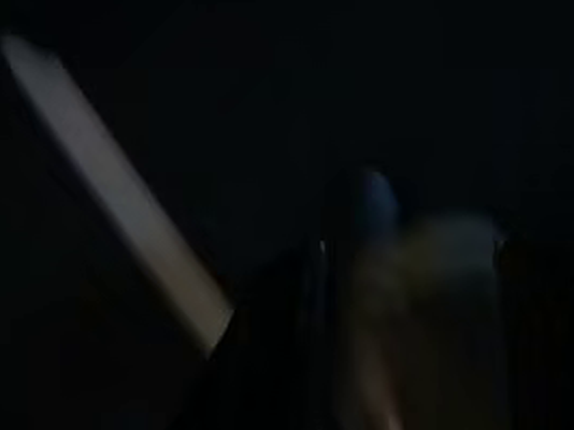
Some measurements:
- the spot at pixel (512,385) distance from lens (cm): 9
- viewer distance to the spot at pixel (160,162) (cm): 66
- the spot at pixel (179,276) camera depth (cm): 65
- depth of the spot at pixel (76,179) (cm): 68
